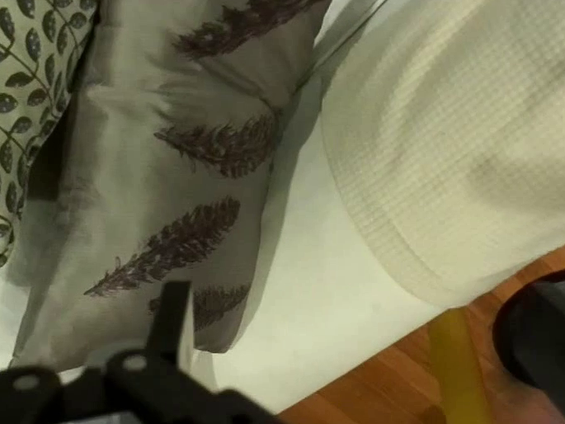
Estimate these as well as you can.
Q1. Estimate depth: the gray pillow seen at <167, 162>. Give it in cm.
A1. 42.5 centimeters.

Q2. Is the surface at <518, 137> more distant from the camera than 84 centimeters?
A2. No.

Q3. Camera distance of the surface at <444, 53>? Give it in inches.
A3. 20.6 inches or so.

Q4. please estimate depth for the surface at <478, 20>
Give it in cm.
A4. Roughly 51.1 centimeters.

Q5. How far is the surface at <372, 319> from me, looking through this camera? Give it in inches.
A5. Its depth is about 23.0 inches.

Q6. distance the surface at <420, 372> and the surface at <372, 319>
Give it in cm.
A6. Roughly 102.3 centimeters in a straight line.

